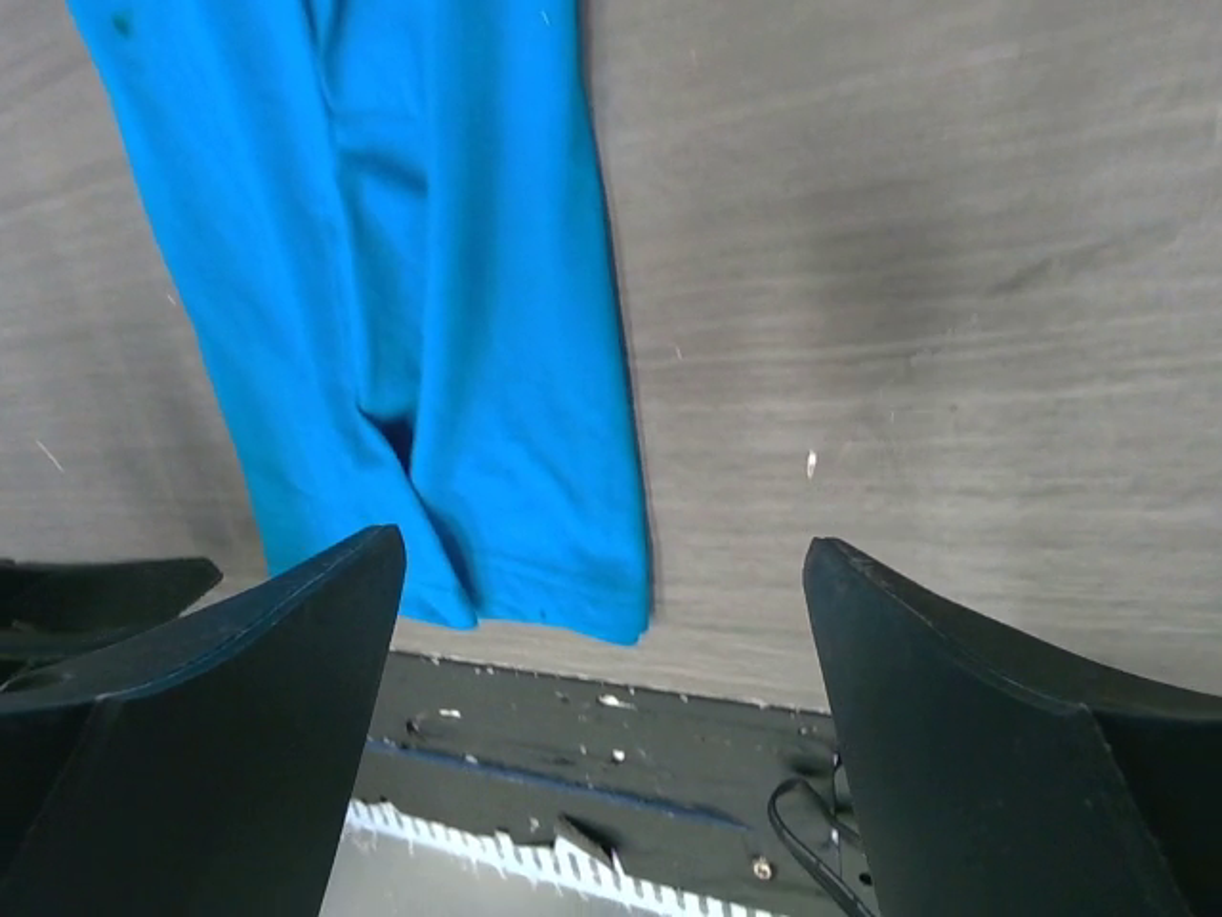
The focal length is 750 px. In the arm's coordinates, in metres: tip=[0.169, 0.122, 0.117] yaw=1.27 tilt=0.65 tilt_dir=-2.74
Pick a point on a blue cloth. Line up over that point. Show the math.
Blue cloth: pixel (367, 172)
Where the gripper would land: (750, 403)
Offset right in the picture ≈ -0.138 m
Offset up in the picture ≈ 0.066 m
Picture right, in the arm's axes = (cos(yaw), sin(yaw)) = (cos(1.27), sin(1.27)) = (0.296, 0.955)
Picture up, in the arm's axes = (-sin(yaw), cos(yaw)) = (-0.955, 0.296)
Move = offset right × picture right + offset up × picture up = -0.138 × (0.296, 0.955) + 0.066 × (-0.955, 0.296) = (-0.104, -0.112) m
Goal = tip + move = (0.169, 0.122) + (-0.104, -0.112) = (0.065, 0.010) m
Length of the move = √((-0.104)² + (-0.112)²) = 0.153 m
Lined up before moving (within 0.02 m)? 0.153 ≥ 0.02, so no
